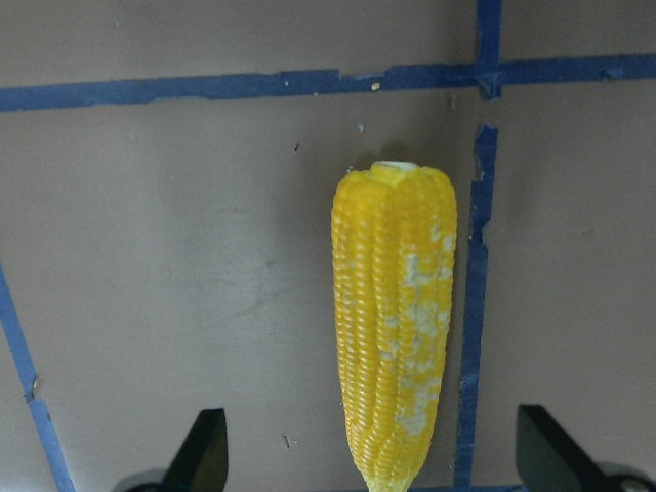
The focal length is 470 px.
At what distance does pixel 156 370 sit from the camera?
24.7 cm

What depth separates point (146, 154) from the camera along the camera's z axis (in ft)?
0.669

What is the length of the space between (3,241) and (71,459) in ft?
0.442

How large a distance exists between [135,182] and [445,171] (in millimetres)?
136

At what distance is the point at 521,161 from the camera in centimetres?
20.3

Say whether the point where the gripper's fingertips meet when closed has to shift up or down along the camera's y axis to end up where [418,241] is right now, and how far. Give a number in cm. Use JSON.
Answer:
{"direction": "up", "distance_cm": 6.0}

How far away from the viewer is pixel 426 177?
0.598 feet

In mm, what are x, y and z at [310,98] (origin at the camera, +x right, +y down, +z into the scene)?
(-9, -60, 194)

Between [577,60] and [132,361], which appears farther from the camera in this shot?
[132,361]

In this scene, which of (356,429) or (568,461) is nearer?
(568,461)

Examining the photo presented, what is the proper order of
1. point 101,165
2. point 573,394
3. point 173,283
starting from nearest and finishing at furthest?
point 101,165, point 173,283, point 573,394

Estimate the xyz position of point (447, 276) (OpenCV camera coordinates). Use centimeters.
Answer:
(4.7, 1.3, 19.4)

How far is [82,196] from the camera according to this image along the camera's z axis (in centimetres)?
21.1

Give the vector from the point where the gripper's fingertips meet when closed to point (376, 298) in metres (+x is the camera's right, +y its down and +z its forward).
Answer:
(0.006, -0.036, 0.034)

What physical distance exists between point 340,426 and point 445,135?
16.4cm

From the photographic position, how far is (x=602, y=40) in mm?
185

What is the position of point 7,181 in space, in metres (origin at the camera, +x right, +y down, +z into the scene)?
(-0.143, -0.028, 0.207)

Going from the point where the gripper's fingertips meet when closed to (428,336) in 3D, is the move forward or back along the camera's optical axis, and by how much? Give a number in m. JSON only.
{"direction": "forward", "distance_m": 0.043}

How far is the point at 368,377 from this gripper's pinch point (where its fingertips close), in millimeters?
52

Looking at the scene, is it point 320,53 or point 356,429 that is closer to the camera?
point 320,53

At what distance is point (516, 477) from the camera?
275 millimetres

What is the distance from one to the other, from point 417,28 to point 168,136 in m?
0.111

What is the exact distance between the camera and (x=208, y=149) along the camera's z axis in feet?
0.665

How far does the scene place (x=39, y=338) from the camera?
239 mm

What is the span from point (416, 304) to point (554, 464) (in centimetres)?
8.4

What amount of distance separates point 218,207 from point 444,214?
0.325 ft

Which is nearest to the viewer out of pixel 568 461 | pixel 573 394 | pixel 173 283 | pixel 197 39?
pixel 568 461
